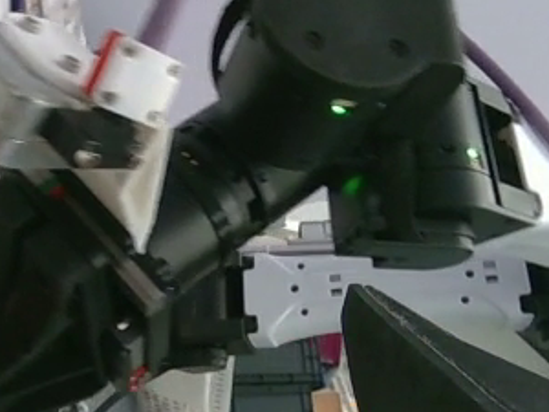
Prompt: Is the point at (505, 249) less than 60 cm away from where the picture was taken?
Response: yes

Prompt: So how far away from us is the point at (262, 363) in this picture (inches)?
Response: about 108.9 in

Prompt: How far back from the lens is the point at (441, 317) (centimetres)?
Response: about 51.3 cm

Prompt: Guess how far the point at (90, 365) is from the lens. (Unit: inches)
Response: about 10.7 in

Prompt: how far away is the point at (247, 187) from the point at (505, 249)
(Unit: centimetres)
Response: about 16.2 cm

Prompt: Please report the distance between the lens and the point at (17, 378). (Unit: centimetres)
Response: about 25.2 cm

